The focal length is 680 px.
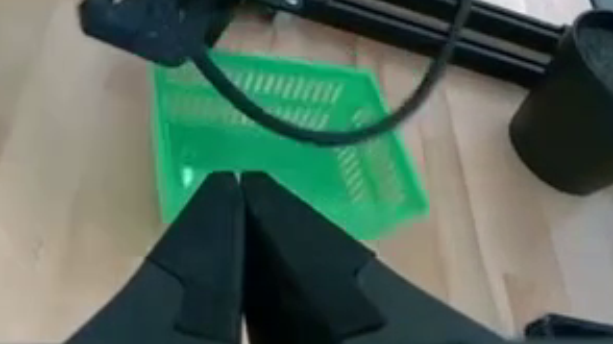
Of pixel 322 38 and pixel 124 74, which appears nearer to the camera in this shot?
pixel 124 74

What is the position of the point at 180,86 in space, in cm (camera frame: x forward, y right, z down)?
(42.8, -8.1, -5.5)

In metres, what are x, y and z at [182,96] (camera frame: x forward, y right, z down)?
(0.431, -0.081, -0.048)

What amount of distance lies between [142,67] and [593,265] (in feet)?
1.136

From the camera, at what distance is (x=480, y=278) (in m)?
0.478

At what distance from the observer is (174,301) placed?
0.067m

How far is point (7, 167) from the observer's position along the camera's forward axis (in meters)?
0.367

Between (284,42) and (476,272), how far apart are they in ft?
0.696

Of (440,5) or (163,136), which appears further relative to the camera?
(440,5)

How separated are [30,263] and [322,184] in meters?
0.194

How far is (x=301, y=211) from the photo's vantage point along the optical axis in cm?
9.4

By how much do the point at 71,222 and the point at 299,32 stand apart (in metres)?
0.257

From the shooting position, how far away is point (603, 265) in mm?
537

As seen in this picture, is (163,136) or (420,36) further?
(420,36)

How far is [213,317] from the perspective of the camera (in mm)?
65

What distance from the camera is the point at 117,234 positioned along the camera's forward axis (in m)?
0.377

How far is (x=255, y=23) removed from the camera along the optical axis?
20.78 inches

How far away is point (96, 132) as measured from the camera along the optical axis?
0.408 m

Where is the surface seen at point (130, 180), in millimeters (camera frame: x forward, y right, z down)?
(399, -106, 5)

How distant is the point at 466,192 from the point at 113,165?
0.256 m

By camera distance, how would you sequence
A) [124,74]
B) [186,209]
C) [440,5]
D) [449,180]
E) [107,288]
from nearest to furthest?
1. [186,209]
2. [107,288]
3. [124,74]
4. [449,180]
5. [440,5]

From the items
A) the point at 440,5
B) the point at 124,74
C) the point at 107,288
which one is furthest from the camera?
the point at 440,5

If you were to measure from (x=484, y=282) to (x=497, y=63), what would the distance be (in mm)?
213
